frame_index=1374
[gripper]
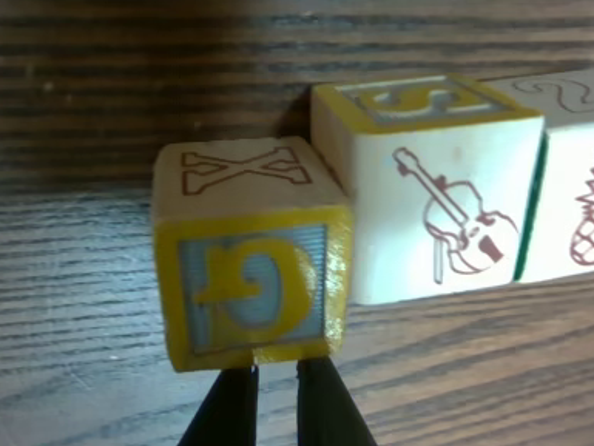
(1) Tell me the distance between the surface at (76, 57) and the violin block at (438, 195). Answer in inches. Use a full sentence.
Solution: Measured in 3D, the distance from the surface at (76, 57) to the violin block at (438, 195) is 2.6 in.
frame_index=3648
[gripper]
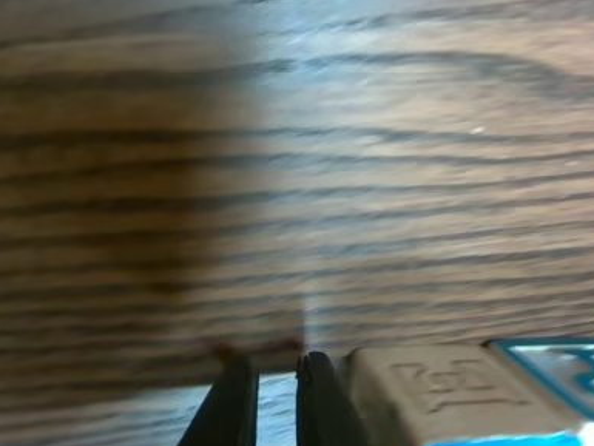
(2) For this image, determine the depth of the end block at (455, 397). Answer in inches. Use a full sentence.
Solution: As far as I can tell, the end block at (455, 397) is 3.6 in from the camera.
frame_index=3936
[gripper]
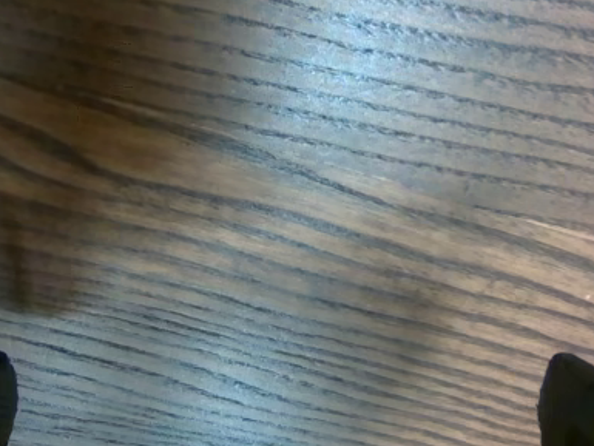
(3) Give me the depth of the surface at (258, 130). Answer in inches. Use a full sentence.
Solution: The estimated depth of the surface at (258, 130) from the camera is 4.1 in.
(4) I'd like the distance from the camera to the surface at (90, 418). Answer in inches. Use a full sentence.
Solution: The surface at (90, 418) has a depth from the camera of 4.7 in.
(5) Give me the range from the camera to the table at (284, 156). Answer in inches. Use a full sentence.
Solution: Seen from the camera, the table at (284, 156) lies at a depth of 4.3 in.
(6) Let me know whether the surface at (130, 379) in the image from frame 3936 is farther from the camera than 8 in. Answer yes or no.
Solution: no
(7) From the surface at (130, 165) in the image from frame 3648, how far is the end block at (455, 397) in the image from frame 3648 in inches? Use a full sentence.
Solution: The estimated distance from the end block at (455, 397) in the image from frame 3648 to the surface at (130, 165) in the image from frame 3648 is 2.8 in.
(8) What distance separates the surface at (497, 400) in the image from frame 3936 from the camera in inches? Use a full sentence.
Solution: The surface at (497, 400) in the image from frame 3936 is at a depth of 5.4 in.
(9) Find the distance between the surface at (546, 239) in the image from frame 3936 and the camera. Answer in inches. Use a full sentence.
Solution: The surface at (546, 239) in the image from frame 3936 lies at roughly 4.9 in from the camera.
